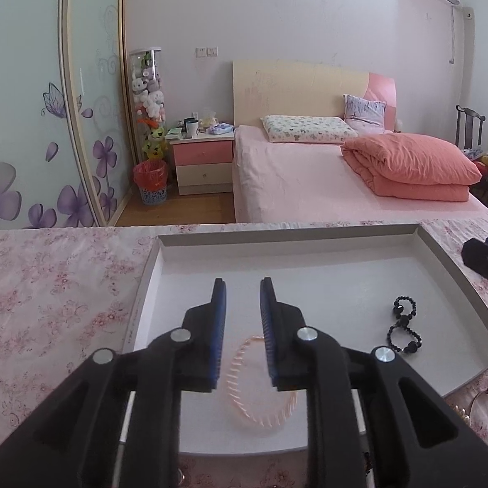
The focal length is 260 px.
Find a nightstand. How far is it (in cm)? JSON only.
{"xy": [203, 160], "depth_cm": 181.3}
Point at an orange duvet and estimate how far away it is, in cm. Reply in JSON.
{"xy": [404, 165], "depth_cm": 93.6}
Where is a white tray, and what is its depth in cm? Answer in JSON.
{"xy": [344, 276], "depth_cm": 25.2}
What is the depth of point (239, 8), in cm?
148.3
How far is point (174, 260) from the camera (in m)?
0.266
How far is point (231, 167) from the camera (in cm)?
186.1
